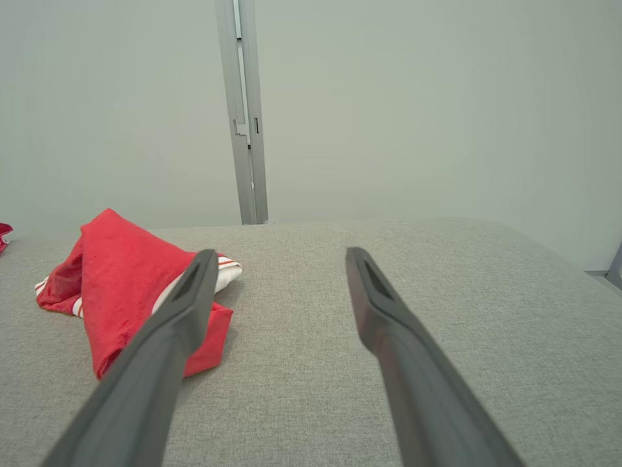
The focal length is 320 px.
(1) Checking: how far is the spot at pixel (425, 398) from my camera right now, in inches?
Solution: From the viewpoint of this photo, the spot at pixel (425, 398) is 2.6 inches away.
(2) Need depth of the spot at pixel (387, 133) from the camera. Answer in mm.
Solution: The spot at pixel (387, 133) is at a depth of 703 millimeters.
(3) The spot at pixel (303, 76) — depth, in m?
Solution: The camera is separated from the spot at pixel (303, 76) by 0.640 meters.
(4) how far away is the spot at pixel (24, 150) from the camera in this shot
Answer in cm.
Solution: From where the picture was taken, the spot at pixel (24, 150) is about 65.5 centimeters away.
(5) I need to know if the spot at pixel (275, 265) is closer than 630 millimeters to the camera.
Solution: Yep.
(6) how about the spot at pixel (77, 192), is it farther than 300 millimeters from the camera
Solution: Yep.
